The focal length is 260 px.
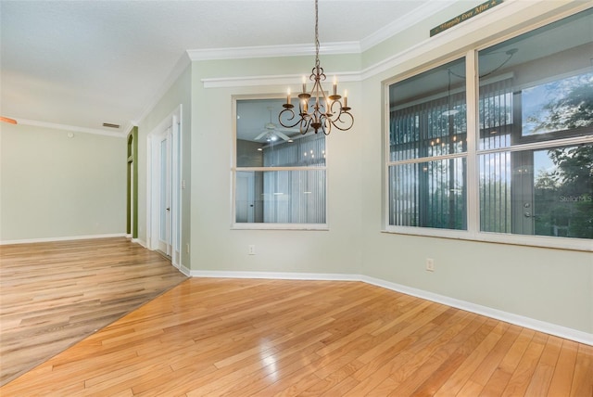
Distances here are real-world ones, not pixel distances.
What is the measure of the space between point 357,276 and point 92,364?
2.63 metres

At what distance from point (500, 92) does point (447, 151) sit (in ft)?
2.12

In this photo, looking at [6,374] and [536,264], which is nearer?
[6,374]

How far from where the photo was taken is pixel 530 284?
211 cm

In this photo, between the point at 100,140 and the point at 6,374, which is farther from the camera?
the point at 100,140

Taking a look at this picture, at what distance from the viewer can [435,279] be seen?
2676 millimetres

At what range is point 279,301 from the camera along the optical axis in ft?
8.63

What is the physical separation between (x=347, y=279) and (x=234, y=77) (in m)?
2.99

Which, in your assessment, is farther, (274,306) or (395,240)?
(395,240)

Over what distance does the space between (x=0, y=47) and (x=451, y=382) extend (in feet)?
19.0

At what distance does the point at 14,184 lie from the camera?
19.6ft

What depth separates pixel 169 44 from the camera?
3.33 m

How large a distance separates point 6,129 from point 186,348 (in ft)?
24.7

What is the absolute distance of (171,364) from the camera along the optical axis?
5.32 feet

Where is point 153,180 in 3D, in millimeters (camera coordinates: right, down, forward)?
(-2831, -357, 5219)

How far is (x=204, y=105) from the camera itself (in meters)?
3.50

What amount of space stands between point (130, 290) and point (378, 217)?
298 centimetres

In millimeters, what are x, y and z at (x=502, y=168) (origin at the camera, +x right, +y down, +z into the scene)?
(1825, -267, 2336)

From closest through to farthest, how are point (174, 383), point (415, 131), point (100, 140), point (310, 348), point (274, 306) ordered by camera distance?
1. point (174, 383)
2. point (310, 348)
3. point (274, 306)
4. point (415, 131)
5. point (100, 140)

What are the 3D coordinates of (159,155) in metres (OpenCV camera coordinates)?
(-2.69, -0.85, 5.19)

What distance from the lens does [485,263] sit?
2352 millimetres

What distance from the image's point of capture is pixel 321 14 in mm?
2775

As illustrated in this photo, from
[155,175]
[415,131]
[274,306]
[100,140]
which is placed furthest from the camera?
[100,140]
